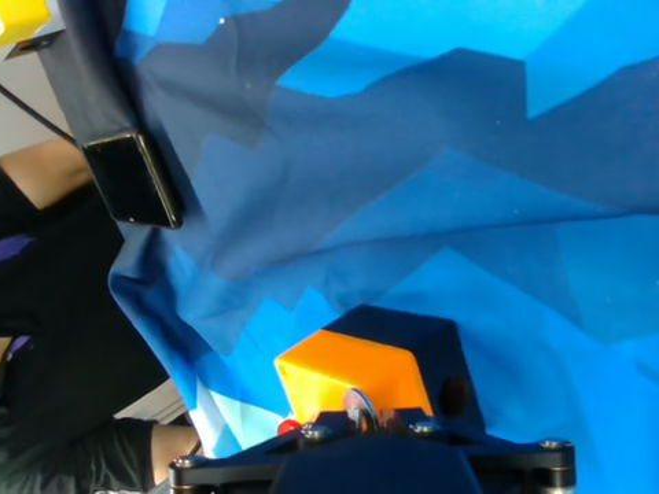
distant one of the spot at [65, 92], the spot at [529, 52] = the spot at [65, 92]
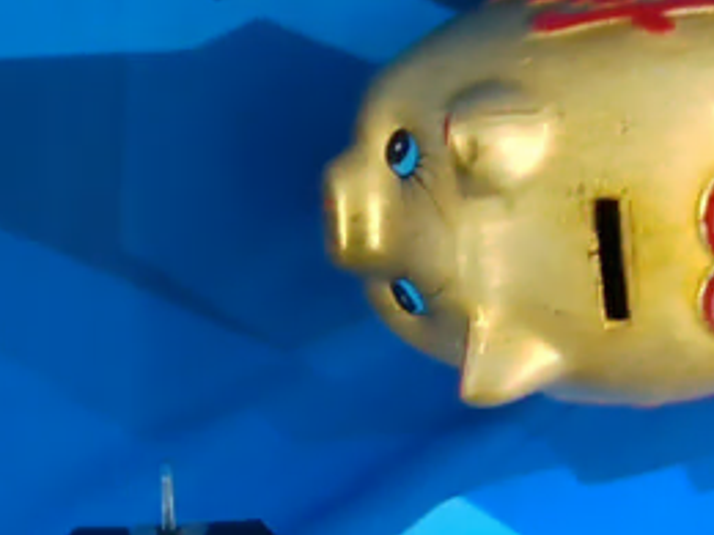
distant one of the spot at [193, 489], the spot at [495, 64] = the spot at [193, 489]
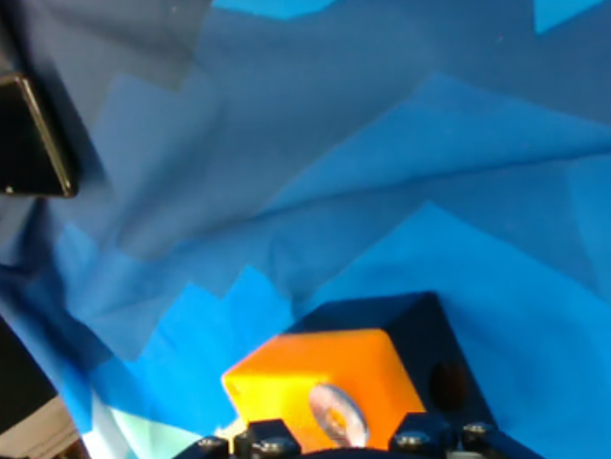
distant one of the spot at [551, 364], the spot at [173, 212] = the spot at [173, 212]
